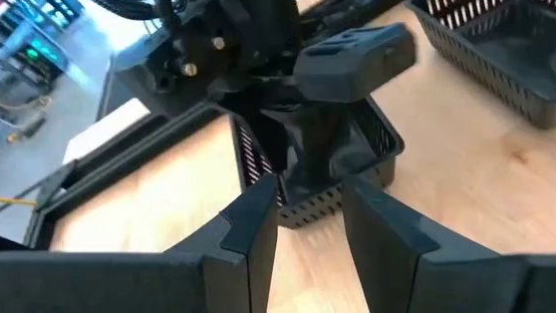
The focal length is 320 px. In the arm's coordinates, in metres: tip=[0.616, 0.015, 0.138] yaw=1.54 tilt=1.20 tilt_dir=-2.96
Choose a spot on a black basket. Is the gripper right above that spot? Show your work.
Black basket: pixel (510, 28)
Going straight down, the gripper lands at: (401, 308)
Gap right in the picture ≈ 0.149 m
Gap up in the picture ≈ 0.195 m
Picture right, in the arm's axes = (cos(yaw), sin(yaw)) = (cos(1.54), sin(1.54)) = (0.031, 1.000)
Picture up, in the arm's axes = (-sin(yaw), cos(yaw)) = (-1.000, 0.031)
Move = gap right × picture right + gap up × picture up = 0.149 × (0.031, 1.000) + 0.195 × (-1.000, 0.031) = (-0.190, 0.155) m
Target = tip + move = (0.616, 0.015) + (-0.190, 0.155) = (0.426, 0.170) m
Distance to move = √((-0.190)² + 0.155²) = 0.245 m
Lined up (within 0.02 m)? 0.245 ≥ 0.02, so no
